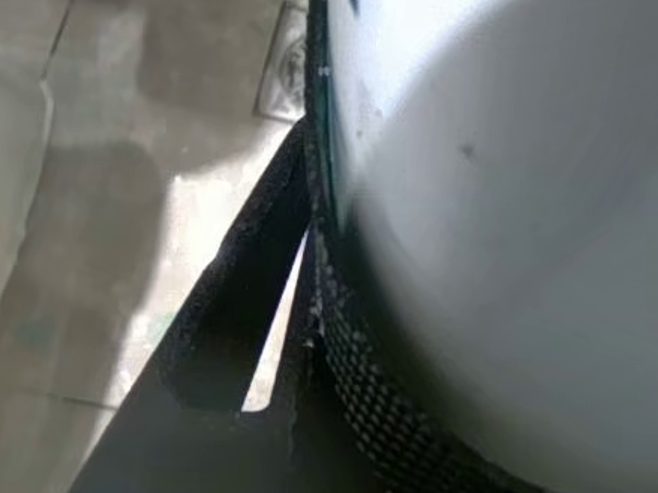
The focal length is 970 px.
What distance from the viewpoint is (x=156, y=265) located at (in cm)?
73.8

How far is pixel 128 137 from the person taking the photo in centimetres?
76.9

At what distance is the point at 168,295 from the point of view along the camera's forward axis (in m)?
0.734

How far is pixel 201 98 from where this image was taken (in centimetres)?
78.1

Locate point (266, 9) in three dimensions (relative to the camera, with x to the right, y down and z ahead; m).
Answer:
(-0.051, -0.198, 0.806)

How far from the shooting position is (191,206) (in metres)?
0.754

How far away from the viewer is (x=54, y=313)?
0.724 m

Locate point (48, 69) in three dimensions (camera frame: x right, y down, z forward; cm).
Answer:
(-21.7, -14.0, 78.1)

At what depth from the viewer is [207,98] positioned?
30.76 inches

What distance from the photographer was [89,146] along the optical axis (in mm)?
765

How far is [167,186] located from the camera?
75.8cm
